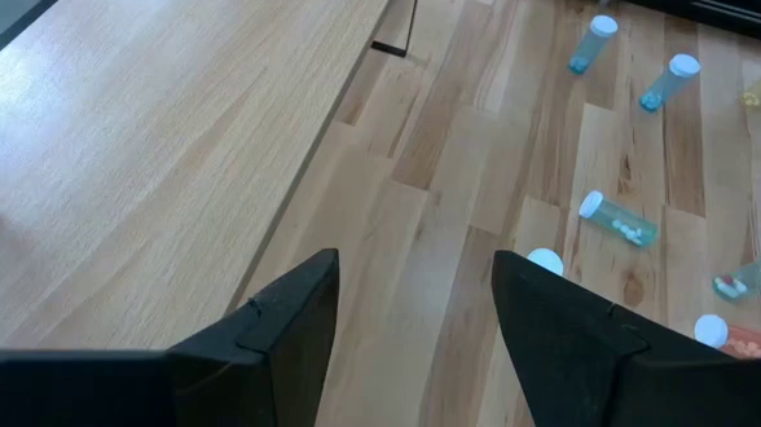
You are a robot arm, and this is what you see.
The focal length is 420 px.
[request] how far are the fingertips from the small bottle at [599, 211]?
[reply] Roughly 32.7 cm.
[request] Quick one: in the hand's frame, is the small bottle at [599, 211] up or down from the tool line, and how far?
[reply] The gripper's vertical error to the small bottle at [599, 211], expressed in its own frame, is 8.6 cm down.
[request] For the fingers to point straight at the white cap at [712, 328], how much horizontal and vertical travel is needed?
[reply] You'd go 25.6 cm to the right and 16.0 cm down.
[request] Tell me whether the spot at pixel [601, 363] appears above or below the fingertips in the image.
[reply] The spot at pixel [601, 363] appears below the fingertips in the image.
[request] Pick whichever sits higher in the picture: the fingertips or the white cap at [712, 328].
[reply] In the picture, the fingertips appear higher than the white cap at [712, 328].
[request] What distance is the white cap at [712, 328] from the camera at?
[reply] Its depth is about 33.9 cm.
